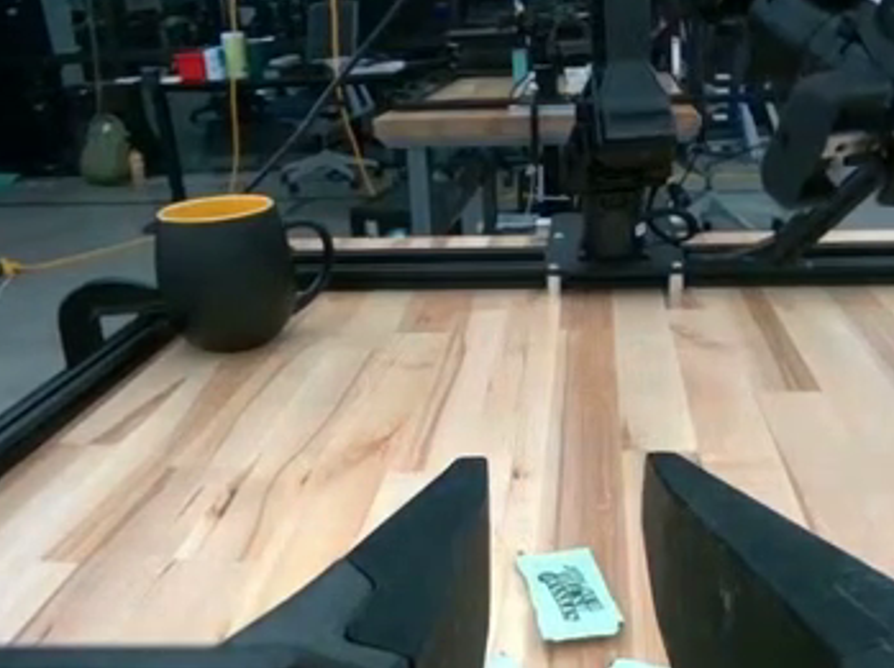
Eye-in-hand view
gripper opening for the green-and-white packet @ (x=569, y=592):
3.1 centimetres.
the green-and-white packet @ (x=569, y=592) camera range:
36.3 centimetres.
